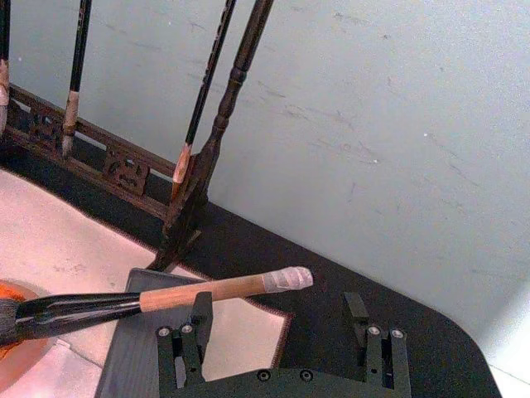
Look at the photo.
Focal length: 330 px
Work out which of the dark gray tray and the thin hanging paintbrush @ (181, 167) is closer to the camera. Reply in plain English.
Going with the dark gray tray.
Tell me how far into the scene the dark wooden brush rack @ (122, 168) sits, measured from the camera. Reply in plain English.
Approximately 32.1cm.
